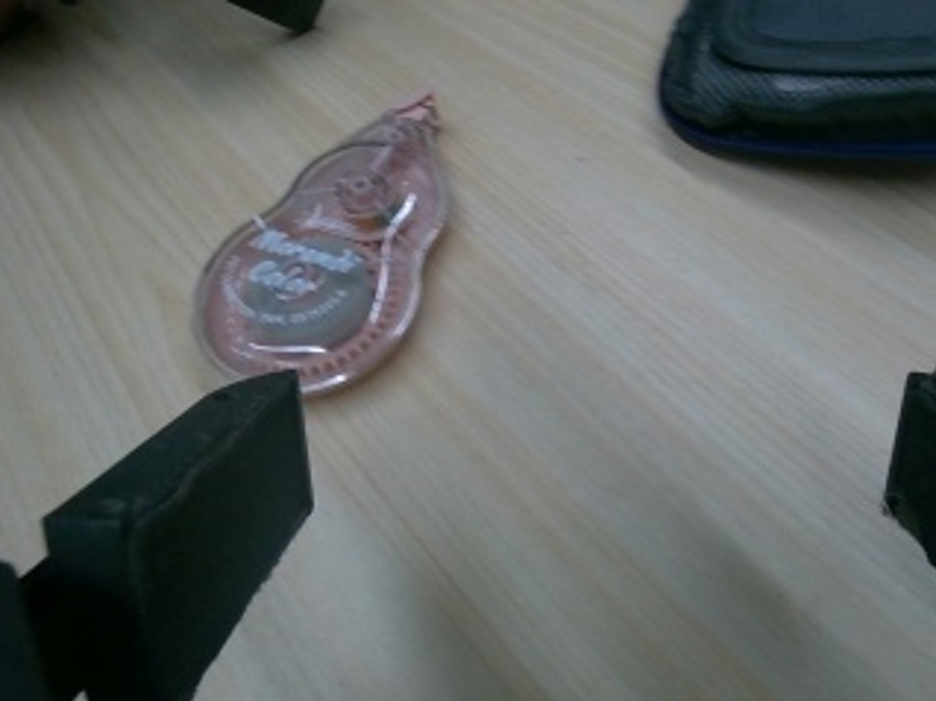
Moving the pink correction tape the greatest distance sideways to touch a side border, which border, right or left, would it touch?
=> Right
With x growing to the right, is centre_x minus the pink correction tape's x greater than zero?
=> Yes
